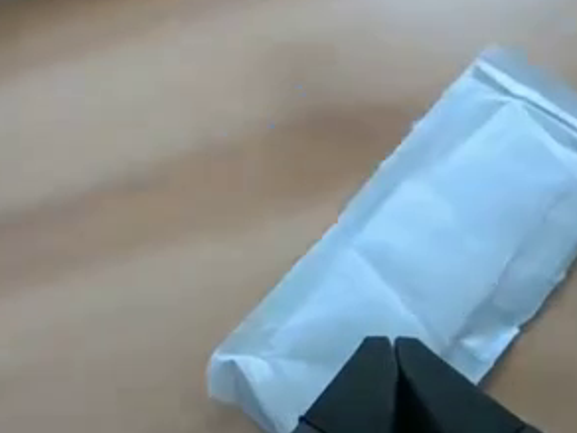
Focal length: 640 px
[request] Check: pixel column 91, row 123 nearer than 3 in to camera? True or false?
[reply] false
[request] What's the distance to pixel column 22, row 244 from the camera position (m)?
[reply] 0.118
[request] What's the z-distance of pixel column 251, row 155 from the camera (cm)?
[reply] 11.5
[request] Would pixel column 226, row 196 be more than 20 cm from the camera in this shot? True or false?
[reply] false
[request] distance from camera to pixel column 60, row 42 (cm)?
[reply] 13.7
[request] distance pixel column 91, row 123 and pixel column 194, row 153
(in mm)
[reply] 23
